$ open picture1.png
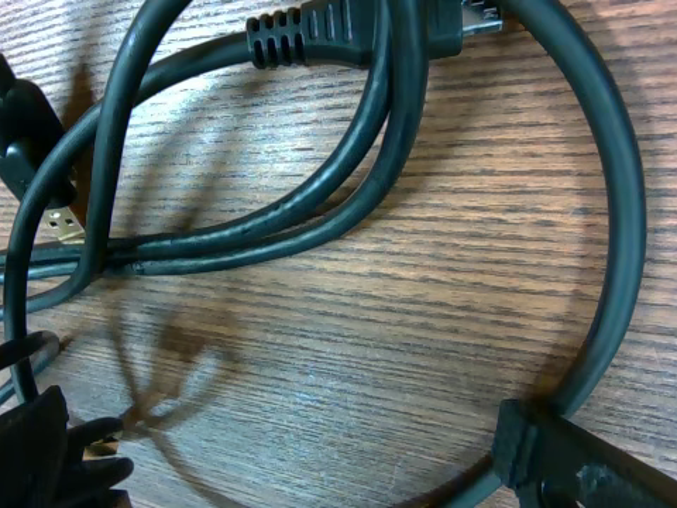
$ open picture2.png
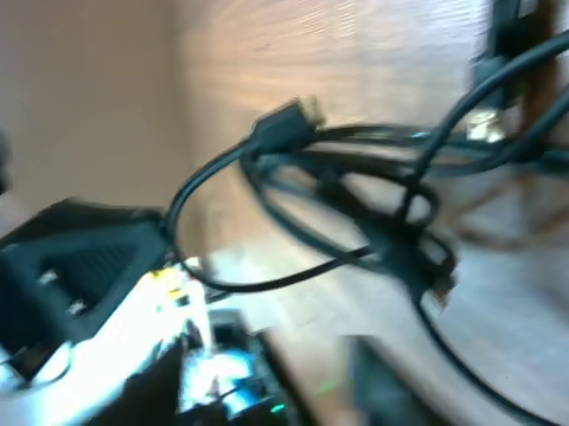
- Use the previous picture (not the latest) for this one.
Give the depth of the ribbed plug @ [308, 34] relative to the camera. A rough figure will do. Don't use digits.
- Eight centimetres
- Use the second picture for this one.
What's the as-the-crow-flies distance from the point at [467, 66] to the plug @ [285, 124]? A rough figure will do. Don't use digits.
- Nine centimetres
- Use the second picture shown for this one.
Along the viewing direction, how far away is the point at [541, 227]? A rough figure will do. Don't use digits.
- Sixteen centimetres
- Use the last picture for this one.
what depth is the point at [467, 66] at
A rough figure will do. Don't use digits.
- Seventeen centimetres
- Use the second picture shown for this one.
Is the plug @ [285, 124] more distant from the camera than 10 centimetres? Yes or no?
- Yes
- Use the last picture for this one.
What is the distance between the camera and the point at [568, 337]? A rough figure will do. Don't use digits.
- Sixteen centimetres
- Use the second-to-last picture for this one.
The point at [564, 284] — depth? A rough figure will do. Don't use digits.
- Nine centimetres
